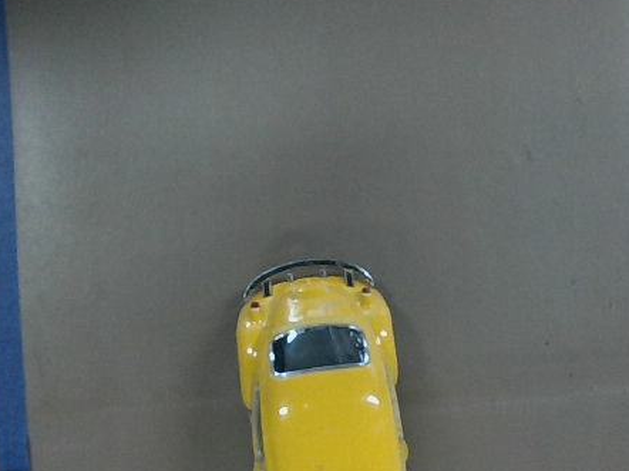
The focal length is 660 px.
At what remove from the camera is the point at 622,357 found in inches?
8.71

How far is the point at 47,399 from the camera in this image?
0.701 ft

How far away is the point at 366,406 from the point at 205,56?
132 millimetres

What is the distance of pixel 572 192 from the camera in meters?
0.230

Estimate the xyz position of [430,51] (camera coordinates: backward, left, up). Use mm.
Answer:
(-237, -41, 65)

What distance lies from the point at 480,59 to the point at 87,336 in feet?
0.540

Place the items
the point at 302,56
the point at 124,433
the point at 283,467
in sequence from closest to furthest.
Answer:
the point at 283,467 → the point at 124,433 → the point at 302,56

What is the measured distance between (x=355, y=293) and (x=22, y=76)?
0.439 ft

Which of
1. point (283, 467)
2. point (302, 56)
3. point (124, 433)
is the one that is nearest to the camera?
point (283, 467)

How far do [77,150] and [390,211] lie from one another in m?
0.107

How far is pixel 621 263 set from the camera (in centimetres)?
22.7

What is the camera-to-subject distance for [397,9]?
0.239 metres

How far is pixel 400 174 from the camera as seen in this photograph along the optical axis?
0.753 ft

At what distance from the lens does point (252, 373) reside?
19.3cm

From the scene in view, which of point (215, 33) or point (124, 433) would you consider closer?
point (124, 433)

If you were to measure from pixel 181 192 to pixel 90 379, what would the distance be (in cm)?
6.7

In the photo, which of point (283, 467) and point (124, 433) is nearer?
point (283, 467)

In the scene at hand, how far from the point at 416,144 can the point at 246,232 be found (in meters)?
0.066

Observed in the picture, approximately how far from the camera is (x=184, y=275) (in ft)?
0.728

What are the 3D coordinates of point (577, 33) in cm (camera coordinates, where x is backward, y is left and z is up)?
(-23.9, -9.5, 7.3)

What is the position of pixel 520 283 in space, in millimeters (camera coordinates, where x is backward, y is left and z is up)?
(-224, -71, -17)

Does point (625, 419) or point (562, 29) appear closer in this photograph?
point (625, 419)

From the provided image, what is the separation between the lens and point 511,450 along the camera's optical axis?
21.5 centimetres
